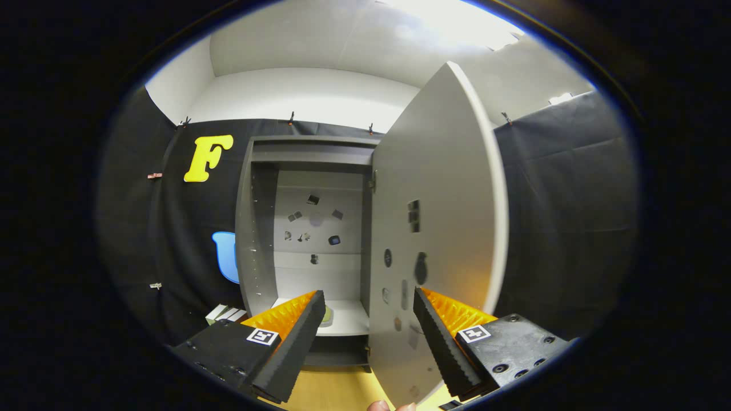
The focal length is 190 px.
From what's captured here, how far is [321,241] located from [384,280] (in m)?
0.413

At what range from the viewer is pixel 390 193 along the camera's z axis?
35.7 centimetres

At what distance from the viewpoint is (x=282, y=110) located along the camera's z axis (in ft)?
3.087

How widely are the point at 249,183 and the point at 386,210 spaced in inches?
14.19

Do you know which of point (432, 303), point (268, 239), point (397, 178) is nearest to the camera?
point (432, 303)

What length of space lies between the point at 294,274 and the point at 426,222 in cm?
63.7

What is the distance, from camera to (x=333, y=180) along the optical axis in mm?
746

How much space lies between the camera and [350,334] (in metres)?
0.431

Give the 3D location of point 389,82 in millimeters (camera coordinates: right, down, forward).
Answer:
(177, -1332, 1269)

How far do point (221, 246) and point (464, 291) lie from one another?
0.895 meters

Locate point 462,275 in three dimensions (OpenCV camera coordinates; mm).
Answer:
(88, 69, 153)

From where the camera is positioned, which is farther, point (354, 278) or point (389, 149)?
point (354, 278)

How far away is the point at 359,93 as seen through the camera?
45.56 inches

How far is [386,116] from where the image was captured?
123.8 cm

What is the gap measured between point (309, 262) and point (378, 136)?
991 mm

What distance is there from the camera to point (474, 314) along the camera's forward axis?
0.087 metres

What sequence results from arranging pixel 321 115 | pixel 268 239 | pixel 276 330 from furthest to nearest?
pixel 321 115, pixel 268 239, pixel 276 330

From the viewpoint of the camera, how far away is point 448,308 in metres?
0.102

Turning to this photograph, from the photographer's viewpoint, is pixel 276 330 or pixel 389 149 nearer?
pixel 276 330

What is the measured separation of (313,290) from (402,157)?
66.2cm

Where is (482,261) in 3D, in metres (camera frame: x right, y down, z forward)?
(0.094, 0.047, 0.132)

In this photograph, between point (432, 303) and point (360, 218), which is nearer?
point (432, 303)

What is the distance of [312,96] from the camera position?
102.3 cm
